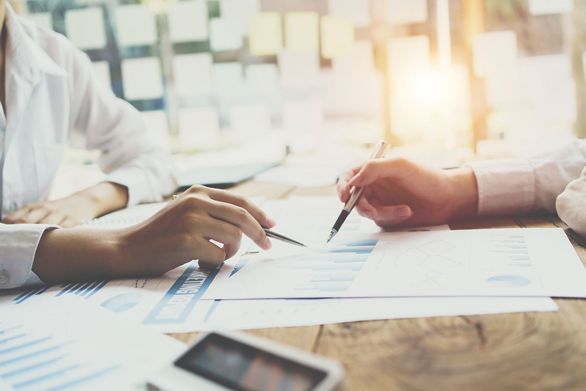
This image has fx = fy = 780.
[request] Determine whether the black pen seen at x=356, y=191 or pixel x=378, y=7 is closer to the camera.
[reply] Closer: the black pen seen at x=356, y=191
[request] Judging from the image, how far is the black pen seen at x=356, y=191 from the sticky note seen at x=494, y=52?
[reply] That's roughly 61 centimetres.
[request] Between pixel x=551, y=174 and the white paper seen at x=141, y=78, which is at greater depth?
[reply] It's the white paper seen at x=141, y=78.
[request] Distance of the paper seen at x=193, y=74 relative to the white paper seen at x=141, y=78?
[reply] They're about 10 centimetres apart.
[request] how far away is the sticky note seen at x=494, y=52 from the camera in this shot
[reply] Estimated at 133 centimetres.
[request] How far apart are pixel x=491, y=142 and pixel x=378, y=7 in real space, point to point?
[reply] Close to 31 centimetres.
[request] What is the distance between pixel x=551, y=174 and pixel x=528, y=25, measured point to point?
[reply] Looks like 56 centimetres.
